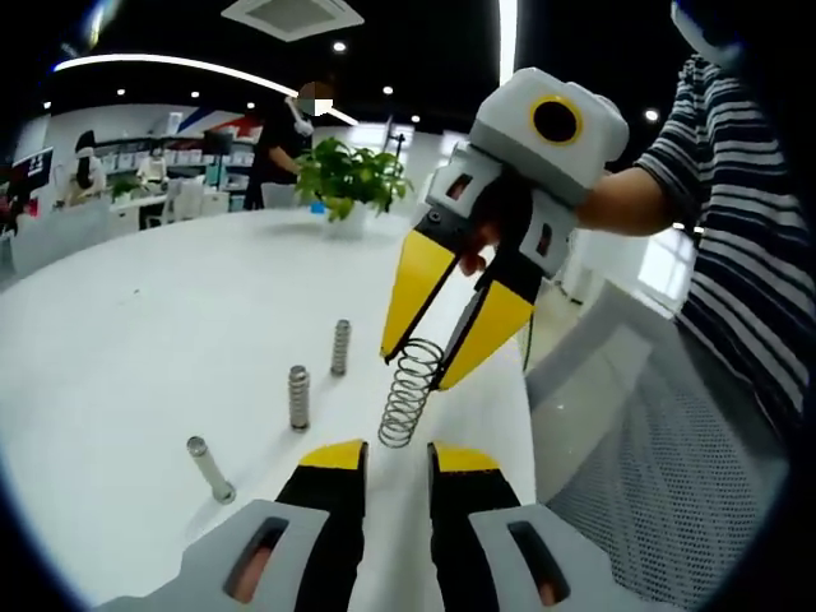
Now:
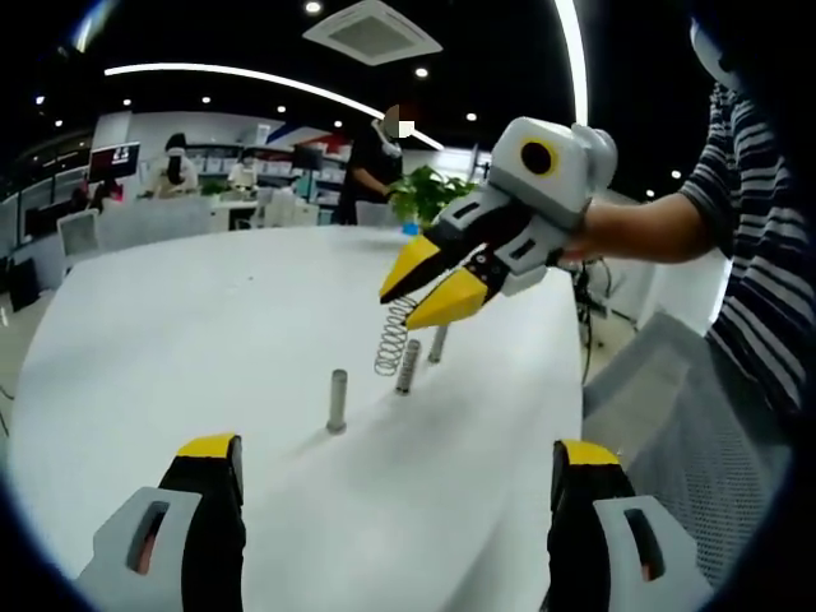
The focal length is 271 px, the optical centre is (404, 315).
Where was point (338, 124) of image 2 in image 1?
[251, 105]
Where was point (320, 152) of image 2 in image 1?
[231, 136]
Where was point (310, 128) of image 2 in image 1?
[222, 111]
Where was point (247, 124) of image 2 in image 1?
[160, 113]
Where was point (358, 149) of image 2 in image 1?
[269, 130]
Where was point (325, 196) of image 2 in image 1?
[237, 182]
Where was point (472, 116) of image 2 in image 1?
[388, 89]
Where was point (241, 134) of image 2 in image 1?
[153, 125]
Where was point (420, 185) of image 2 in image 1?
[324, 159]
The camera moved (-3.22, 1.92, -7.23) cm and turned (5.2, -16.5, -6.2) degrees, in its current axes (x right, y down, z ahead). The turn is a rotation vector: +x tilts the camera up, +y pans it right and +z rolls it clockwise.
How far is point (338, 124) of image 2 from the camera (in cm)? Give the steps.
Same point in image 1: (251, 105)
Lens distortion: too large to triangulate
Depth by eye ≈ 434.3 cm
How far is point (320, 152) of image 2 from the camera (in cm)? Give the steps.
Same point in image 1: (231, 136)
Lens distortion: too large to triangulate
Depth by eye ≈ 320.9 cm
